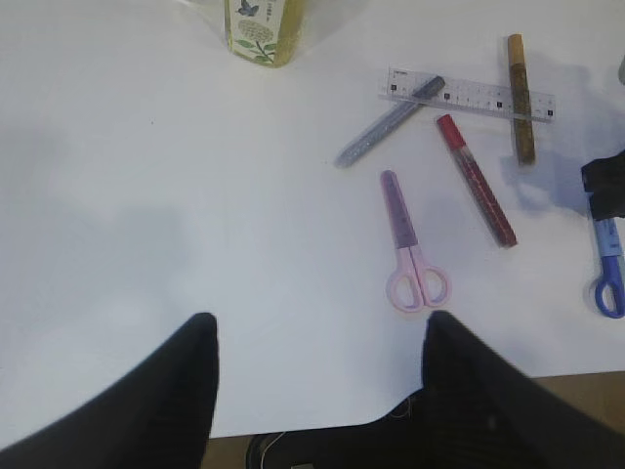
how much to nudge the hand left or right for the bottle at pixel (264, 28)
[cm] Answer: Left 4.2 cm
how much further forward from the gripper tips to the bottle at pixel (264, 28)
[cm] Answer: ~29.9 cm
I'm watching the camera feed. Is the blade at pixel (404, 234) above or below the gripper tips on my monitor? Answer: Above
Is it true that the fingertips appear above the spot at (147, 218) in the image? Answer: No
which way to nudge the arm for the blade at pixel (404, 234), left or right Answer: Right
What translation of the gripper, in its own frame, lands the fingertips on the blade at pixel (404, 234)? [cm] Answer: Right 7.4 cm, down 8.6 cm and forward 27.4 cm
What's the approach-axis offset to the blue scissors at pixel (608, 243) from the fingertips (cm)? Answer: ~29.4 cm
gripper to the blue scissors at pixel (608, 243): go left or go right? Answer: Right
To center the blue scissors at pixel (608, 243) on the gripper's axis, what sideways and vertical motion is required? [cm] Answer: Right 25.8 cm and down 10.3 cm
